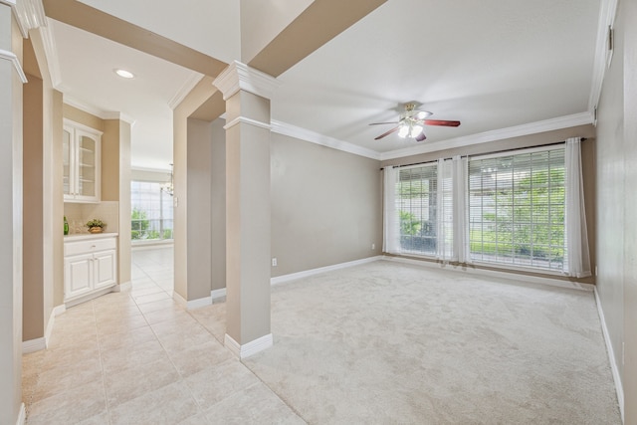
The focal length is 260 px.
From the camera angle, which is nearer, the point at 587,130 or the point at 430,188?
the point at 587,130

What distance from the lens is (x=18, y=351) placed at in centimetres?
139

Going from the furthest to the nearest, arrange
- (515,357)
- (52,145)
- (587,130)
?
(587,130)
(52,145)
(515,357)

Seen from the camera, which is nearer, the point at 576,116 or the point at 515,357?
the point at 515,357

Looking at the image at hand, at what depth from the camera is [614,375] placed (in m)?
1.85

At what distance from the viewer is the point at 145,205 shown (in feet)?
29.5

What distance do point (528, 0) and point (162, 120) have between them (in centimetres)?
468

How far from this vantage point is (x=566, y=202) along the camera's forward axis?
13.3 ft

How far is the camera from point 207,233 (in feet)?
11.4

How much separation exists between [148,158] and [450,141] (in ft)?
25.3

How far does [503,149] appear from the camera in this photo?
15.4 feet

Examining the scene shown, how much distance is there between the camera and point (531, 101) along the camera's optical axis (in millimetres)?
3471

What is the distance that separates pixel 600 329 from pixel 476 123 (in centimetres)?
320

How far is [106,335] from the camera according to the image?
257 centimetres

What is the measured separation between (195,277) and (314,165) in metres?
2.84

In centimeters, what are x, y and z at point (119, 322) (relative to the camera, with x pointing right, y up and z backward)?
(-220, -123, -287)

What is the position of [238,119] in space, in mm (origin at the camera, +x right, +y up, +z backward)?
(-662, 765, -2137)

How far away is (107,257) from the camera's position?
3.80 metres

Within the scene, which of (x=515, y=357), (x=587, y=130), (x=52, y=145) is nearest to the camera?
(x=515, y=357)

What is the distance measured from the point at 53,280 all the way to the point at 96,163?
1.85m

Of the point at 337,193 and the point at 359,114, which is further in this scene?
the point at 337,193

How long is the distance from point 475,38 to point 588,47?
107 cm

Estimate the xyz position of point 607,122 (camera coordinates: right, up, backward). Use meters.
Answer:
(2.73, 0.85, -2.44)
